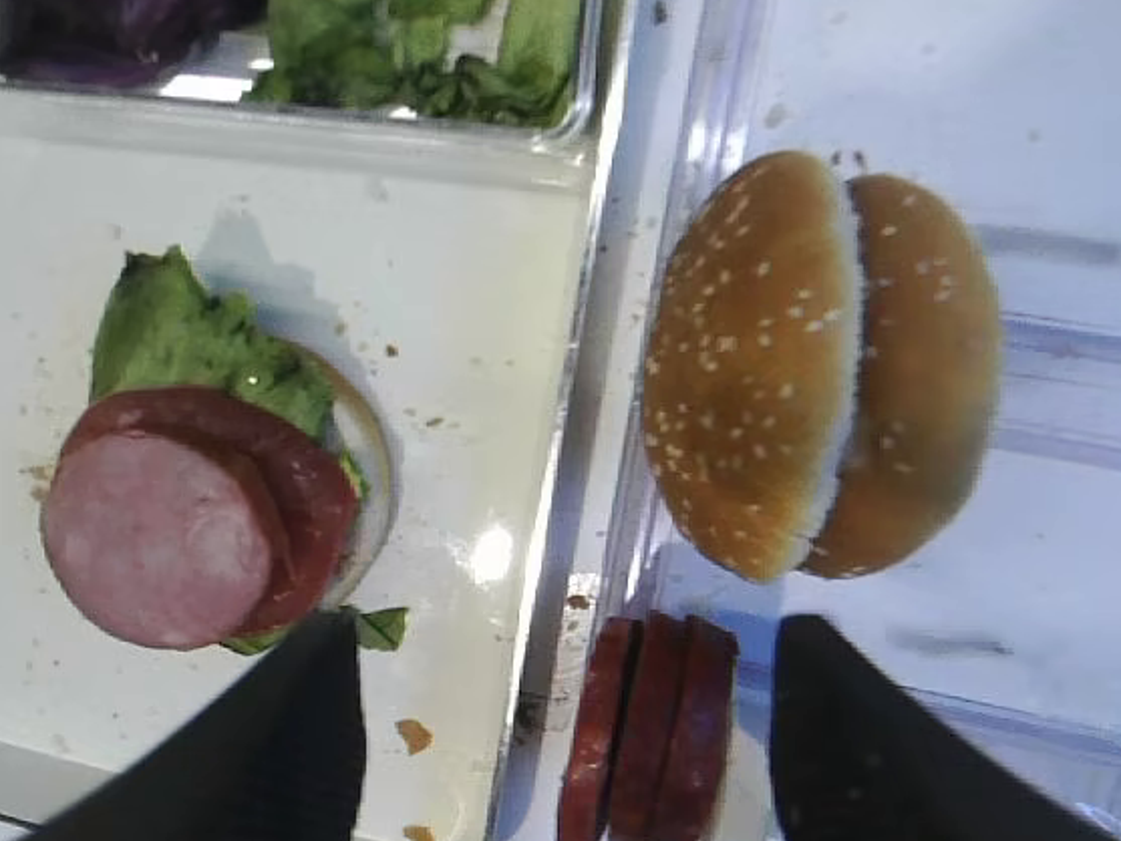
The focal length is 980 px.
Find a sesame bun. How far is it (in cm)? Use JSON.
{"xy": [753, 343], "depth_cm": 18.9}
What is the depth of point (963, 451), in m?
0.193
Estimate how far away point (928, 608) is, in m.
0.278
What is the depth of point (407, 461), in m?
0.298
